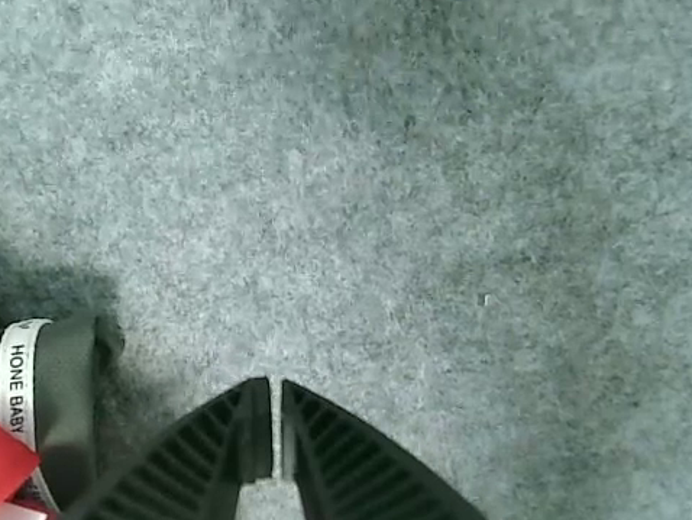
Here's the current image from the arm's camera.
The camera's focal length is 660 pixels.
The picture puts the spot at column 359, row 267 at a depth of 20 cm.
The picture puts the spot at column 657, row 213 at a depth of 20 cm.
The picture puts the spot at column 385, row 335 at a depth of 21 cm.
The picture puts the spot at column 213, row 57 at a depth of 17 cm.
